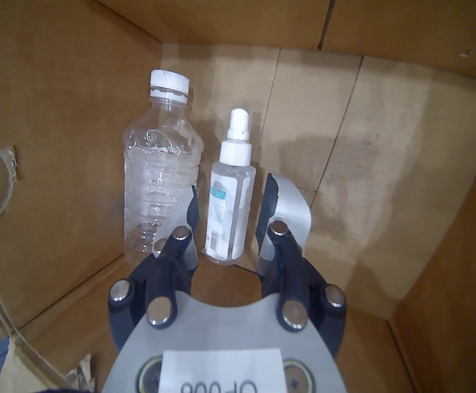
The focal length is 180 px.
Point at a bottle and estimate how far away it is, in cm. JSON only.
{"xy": [162, 147], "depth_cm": 13.7}
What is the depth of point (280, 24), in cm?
10.7
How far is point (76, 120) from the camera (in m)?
0.12
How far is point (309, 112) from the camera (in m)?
0.14
